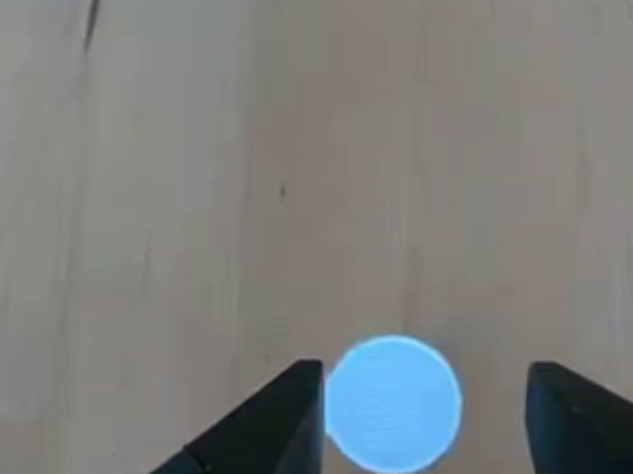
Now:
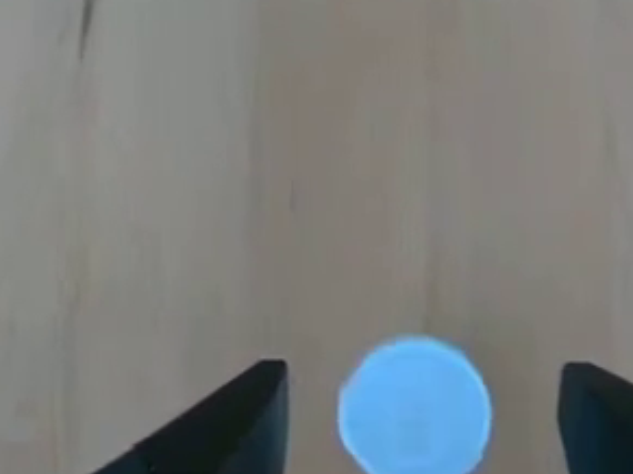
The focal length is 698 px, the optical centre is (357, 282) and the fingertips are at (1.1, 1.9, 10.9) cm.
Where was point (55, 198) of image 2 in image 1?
[51, 189]
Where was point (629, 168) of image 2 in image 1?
[598, 181]
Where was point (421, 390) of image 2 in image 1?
[397, 383]
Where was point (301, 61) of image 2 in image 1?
[296, 67]
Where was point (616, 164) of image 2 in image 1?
[586, 177]
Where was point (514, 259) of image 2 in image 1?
[488, 265]
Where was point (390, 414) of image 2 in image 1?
[368, 403]
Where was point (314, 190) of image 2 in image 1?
[304, 192]
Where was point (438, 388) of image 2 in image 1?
[413, 381]
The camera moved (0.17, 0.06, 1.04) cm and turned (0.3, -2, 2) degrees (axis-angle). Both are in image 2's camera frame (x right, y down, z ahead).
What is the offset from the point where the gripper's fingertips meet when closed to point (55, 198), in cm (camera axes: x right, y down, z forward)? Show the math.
Same point in image 1: (51, 189)
Lens distortion: small
Without the rotation = (51, 189) rotated by (-0.3, 2, -2) degrees = (77, 204)
Shift in x = 77 - 55 = 22 px
Pixels from centre = 77 - 357 = -280 px
Depth = (focal length · move right - pixels from centre · move ahead) / shift = (698 · 0.17 - (-280) · 1.04) / 22 = (118.66 - (-291.2)) / 22 = 409.86 / 22 = 18.6 cm
Right of the camera = (x - centre x) · depth / focal length = (55 - 357) · 18.6 / 698 = -8.0 cm
Down from the camera = (y - centre y) · depth / focal length = (198 - 282) · 18.6 / 698 = -2.2 cm
Offset = (right, down, depth) - fingertips = (-8.0, -2.2, 18.6) - (1.1, 1.9, 10.9) = (-9.1, -4.1, 7.7) cm
Would closing now pinch that exact spot? no
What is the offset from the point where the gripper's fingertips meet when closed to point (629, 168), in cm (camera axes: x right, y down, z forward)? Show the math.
Same point in image 1: (598, 181)
Lens distortion: small
Without the rotation = (598, 181) rotated by (-0.3, 2, -2) degrees = (622, 175)
Shift in x = 622 - 629 = -7 px, too small to triangulate
Depth ≈ 17.7 cm
Right of the camera = (x - centre x) · depth / focal length = (629 - 357) · 17.7 / 698 = 6.9 cm
Down from the camera = (y - centre y) · depth / focal length = (168 - 282) · 17.7 / 698 = -2.9 cm
Offset = (right, down, depth) - fingertips = (6.9, -2.9, 17.7) - (1.1, 1.9, 10.9) = (5.8, -4.8, 6.8) cm
Would closing now pinch that exact spot? no
